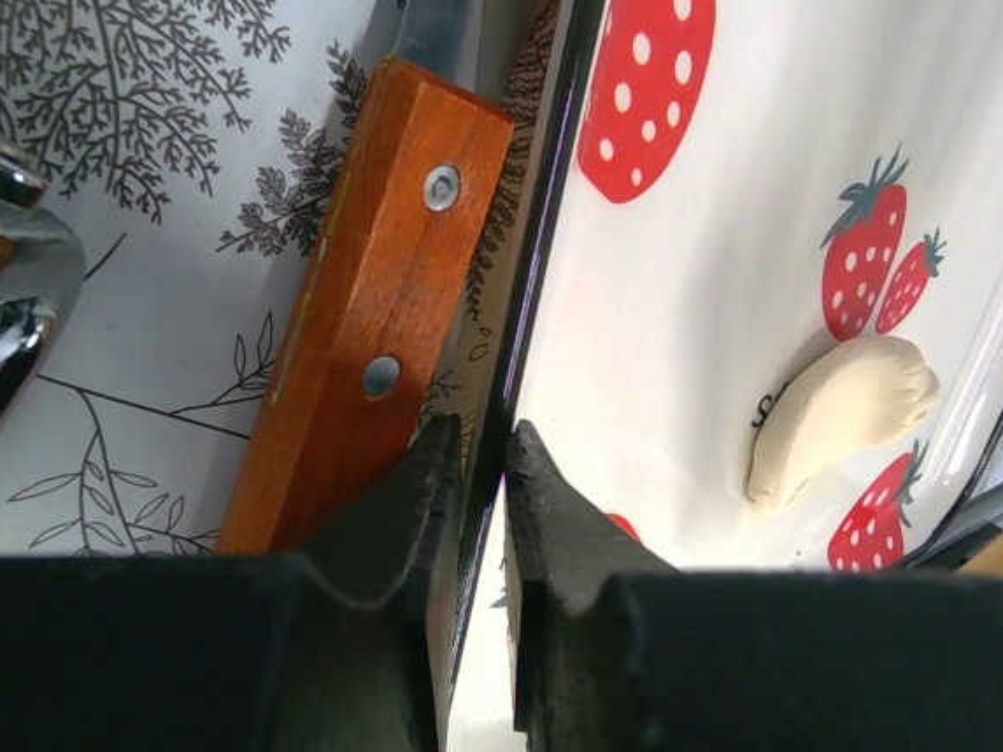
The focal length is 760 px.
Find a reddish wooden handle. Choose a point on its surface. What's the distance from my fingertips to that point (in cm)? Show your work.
Where the fingertips would meet: at (478, 434), depth ≈ 14.9 cm
Reddish wooden handle: at (374, 305), depth ≈ 11.4 cm
Ahead = object depth − fingertip depth = 11.4 − 14.9 = -3.5 cm
Right of the fingertips ≈ -1.5 cm
Down from the fingertips ≈ -2.4 cm
Total distance = √(ahead² + right² + down²) = √((-3.5)² + (-1.5)² + (-2.4)²) = 4.5 cm
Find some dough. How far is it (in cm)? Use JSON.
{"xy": [854, 402], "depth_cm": 25.1}
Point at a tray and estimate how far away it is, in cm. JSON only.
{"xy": [828, 60], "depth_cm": 18.8}
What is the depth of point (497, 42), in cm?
12.4
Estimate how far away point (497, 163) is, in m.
0.119
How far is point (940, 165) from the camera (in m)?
0.252
